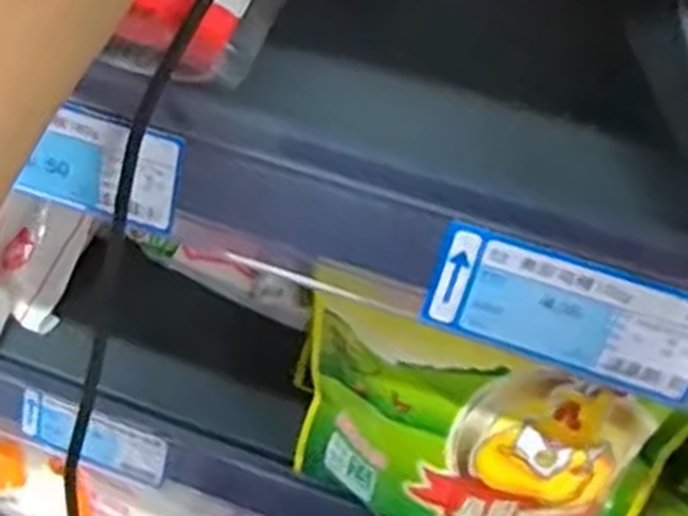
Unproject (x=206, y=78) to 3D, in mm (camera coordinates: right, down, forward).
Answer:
(-44, -58, 320)

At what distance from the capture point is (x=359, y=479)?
0.455 m

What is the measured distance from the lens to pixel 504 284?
1.069 ft

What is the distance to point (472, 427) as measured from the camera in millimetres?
417

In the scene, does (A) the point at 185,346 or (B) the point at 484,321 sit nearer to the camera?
(B) the point at 484,321

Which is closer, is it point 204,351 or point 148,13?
point 148,13

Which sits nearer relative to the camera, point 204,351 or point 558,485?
point 558,485

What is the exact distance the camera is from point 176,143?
13.06 inches

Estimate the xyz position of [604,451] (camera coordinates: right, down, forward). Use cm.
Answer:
(10.3, 7.7, 41.7)

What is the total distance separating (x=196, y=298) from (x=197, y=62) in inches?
10.06

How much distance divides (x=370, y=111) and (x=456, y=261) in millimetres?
59

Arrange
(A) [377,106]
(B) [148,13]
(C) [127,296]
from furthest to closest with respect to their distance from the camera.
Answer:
(C) [127,296] → (A) [377,106] → (B) [148,13]

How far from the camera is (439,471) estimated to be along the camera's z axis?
1.405 ft

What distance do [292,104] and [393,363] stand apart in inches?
5.15

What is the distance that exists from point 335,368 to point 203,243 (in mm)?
135

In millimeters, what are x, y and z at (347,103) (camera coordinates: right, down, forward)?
(1, -52, 341)

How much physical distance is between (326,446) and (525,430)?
9.6 cm

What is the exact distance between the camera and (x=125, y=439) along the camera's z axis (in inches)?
20.10

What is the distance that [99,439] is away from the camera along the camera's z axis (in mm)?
510

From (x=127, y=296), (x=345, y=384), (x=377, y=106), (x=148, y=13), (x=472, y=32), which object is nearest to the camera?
(x=148, y=13)

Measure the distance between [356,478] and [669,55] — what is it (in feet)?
0.806

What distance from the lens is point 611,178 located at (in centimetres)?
33.4

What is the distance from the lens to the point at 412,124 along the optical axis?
34.2 centimetres
